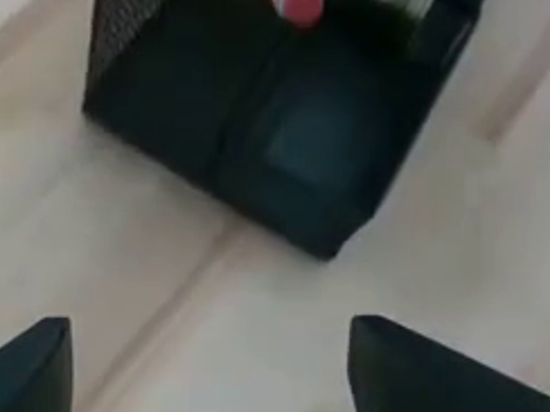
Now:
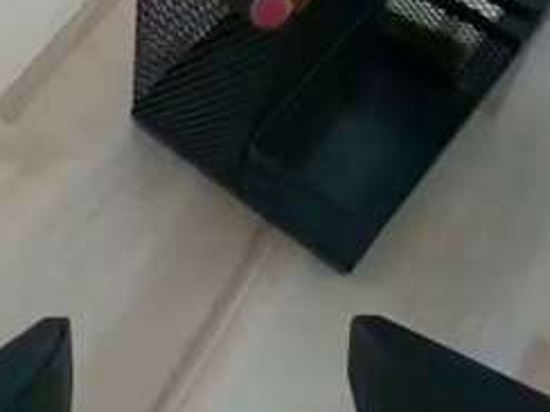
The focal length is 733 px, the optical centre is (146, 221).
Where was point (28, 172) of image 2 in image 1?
[0, 121]
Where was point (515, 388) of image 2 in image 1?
on the gripper
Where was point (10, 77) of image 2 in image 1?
out of view
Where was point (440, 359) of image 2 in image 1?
on the gripper
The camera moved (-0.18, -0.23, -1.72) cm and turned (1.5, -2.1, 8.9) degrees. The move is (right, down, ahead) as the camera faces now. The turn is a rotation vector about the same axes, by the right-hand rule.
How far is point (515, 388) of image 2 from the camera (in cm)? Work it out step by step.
Same point in image 1: it moves with the camera, so can't triangulate
Depth ≈ 7.9 cm
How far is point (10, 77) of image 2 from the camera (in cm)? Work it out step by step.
Same point in image 1: out of view, so can't triangulate
Depth ≈ 30.4 cm
